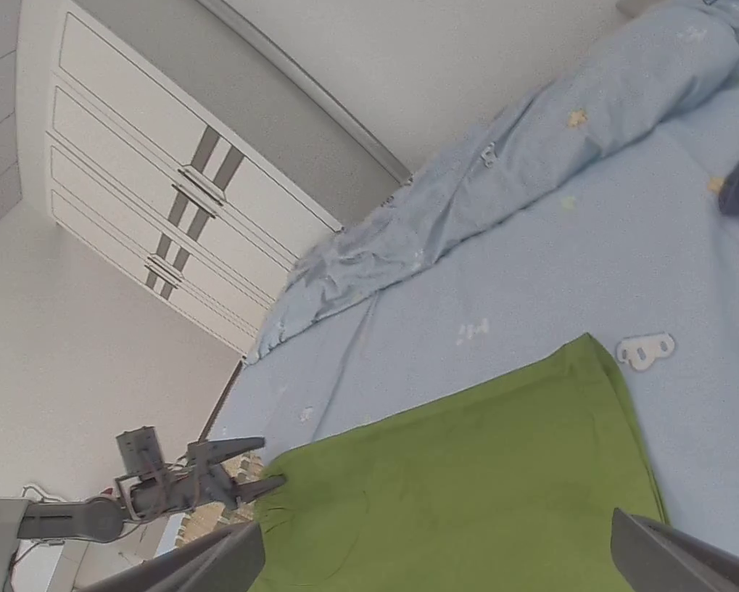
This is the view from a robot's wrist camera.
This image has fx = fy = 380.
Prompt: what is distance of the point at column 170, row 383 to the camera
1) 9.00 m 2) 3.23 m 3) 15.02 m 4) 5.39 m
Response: 2

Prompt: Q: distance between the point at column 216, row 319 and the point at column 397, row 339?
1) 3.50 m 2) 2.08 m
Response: 2

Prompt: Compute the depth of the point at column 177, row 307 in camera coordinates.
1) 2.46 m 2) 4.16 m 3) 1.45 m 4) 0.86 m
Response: 1

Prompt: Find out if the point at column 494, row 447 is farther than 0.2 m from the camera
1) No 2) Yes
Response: 2

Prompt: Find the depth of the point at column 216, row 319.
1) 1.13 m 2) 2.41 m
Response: 2

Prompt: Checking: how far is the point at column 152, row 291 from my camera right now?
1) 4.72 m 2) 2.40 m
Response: 2

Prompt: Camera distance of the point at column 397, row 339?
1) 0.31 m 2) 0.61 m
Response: 2

